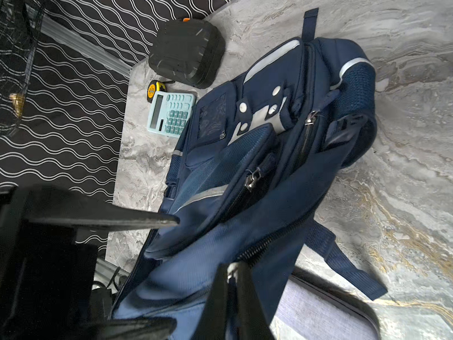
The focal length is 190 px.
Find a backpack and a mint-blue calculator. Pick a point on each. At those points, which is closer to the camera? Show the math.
Backpack: pixel (284, 125), depth: about 25.8 cm
Mint-blue calculator: pixel (170, 111), depth: about 54.8 cm
Compare the depths: 25.8 < 54.8
Answer: backpack
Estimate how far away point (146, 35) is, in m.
0.673
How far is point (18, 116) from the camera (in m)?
0.583
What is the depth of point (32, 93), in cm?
61.1
